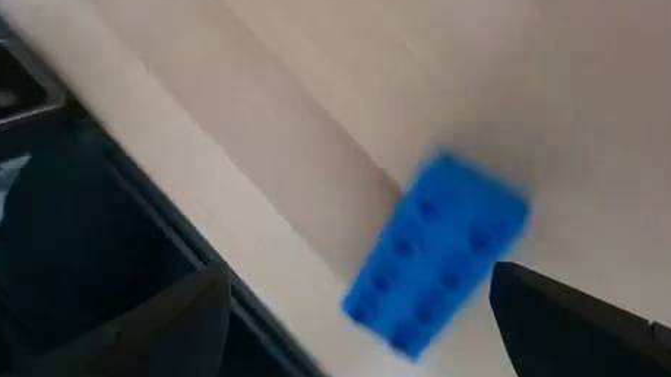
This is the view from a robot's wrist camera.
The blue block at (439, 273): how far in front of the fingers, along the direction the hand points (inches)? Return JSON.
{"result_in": 1.3}

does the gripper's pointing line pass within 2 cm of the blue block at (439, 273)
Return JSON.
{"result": false}

